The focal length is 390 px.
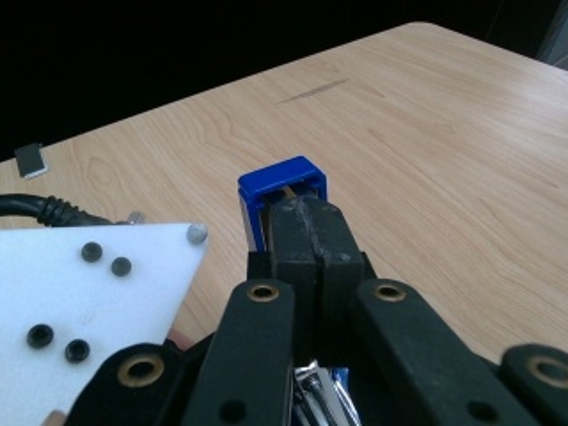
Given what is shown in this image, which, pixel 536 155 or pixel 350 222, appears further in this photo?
pixel 536 155

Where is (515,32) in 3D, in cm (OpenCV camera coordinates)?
(72.1, -56.2, 121.9)

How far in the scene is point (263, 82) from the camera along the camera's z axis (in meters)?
0.426

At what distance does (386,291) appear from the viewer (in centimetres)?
7.4

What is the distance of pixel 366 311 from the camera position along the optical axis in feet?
0.225

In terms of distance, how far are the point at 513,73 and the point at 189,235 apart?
0.450m

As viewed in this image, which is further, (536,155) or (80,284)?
(536,155)

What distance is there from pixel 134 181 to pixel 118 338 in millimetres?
261

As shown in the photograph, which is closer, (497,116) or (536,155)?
(536,155)

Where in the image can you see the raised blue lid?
(281, 181)

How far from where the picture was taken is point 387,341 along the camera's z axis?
0.200ft

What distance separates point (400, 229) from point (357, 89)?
198 mm

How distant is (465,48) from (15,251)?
0.524m

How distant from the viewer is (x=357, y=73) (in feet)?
1.425

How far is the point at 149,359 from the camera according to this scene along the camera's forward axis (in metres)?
0.057

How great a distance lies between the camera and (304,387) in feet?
0.550

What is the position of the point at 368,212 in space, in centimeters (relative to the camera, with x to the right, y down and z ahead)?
(6.1, -0.1, 28.4)

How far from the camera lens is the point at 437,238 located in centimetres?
26.5
